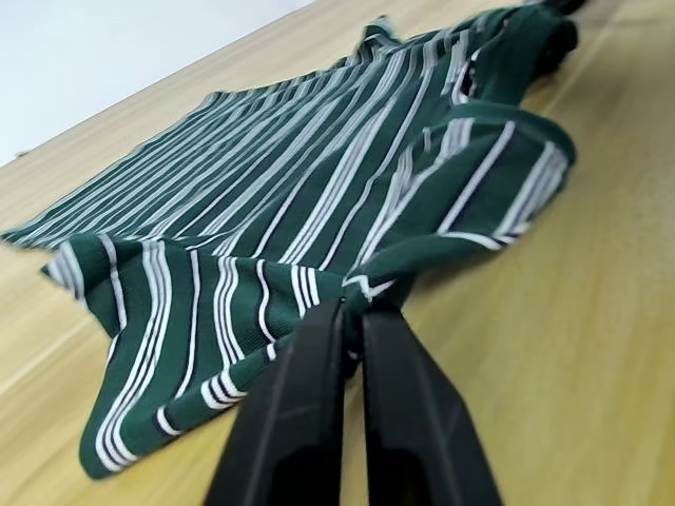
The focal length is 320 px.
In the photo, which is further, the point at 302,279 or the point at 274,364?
the point at 302,279

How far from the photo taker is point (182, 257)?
15.8cm

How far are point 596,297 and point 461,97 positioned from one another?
0.15 meters

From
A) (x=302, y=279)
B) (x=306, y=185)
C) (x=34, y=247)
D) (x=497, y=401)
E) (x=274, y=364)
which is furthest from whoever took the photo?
(x=34, y=247)

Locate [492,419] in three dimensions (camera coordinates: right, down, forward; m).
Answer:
(0.042, 0.041, 0.091)

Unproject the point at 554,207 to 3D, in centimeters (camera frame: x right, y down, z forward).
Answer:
(8.8, -2.8, 13.5)

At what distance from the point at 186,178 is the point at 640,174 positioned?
30.2cm

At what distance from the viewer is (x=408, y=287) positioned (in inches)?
4.51

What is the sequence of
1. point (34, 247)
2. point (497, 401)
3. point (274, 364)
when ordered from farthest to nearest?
point (34, 247) > point (497, 401) > point (274, 364)

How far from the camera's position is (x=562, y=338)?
10.0 cm

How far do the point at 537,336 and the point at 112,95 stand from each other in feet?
2.78

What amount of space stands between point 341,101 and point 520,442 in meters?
0.27

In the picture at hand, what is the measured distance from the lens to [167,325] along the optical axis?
13.8 cm

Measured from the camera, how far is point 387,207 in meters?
0.15

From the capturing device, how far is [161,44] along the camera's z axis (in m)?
0.67

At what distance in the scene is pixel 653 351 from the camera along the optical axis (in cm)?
9.1

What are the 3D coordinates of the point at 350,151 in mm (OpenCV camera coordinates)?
(3, -76, 198)

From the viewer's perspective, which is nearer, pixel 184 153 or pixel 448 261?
pixel 448 261

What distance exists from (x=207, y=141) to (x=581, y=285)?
1.130 feet

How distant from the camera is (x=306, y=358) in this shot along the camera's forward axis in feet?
0.22

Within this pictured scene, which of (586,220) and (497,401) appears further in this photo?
(586,220)

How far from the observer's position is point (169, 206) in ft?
0.81

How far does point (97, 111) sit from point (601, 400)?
0.85 meters
